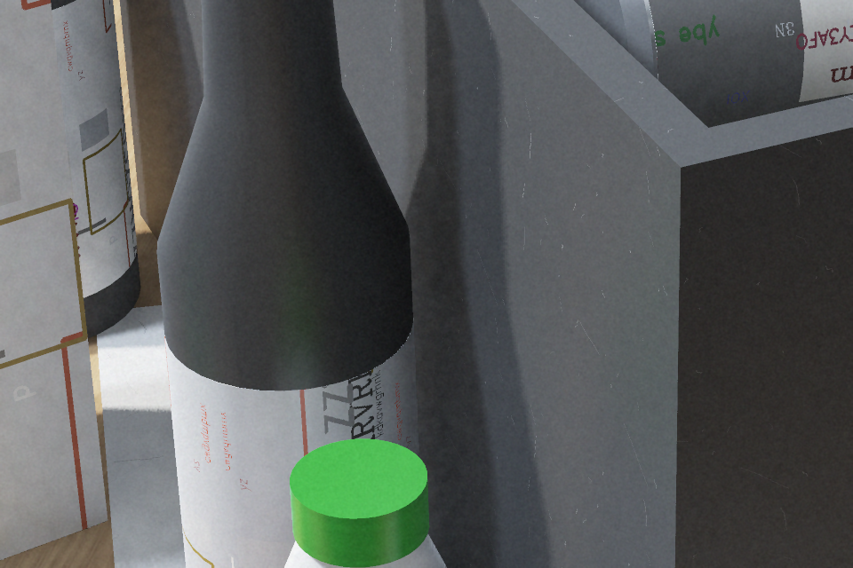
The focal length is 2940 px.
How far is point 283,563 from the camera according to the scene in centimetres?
70.8

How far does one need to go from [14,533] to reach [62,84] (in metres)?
0.139

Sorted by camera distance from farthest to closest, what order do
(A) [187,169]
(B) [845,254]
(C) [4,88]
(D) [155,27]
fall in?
(D) [155,27] > (C) [4,88] > (A) [187,169] > (B) [845,254]

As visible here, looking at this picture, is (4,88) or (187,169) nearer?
(187,169)

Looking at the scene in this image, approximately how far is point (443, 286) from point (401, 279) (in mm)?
16

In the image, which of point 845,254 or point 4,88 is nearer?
point 845,254

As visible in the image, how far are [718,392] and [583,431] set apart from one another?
2.25 inches

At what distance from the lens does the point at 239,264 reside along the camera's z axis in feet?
2.196

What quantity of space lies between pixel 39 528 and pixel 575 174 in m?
0.278

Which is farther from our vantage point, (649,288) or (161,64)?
(161,64)

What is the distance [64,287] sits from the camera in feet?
2.606

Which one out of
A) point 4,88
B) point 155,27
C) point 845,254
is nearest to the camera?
point 845,254

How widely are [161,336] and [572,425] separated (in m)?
0.303

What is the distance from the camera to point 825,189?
0.568 m

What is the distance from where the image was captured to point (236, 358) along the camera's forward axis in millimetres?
680

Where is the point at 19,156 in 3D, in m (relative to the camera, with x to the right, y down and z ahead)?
(-0.106, -0.033, 0.768)

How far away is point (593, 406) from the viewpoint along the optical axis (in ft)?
2.049

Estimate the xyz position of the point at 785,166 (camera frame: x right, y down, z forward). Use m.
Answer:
(0.069, -0.023, 0.562)

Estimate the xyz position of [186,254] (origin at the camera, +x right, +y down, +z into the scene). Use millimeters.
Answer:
(-55, -7, 678)

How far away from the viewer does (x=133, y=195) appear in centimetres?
100.0

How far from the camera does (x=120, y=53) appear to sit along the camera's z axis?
1.092m

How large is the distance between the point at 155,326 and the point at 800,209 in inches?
15.39

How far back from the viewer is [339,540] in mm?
628
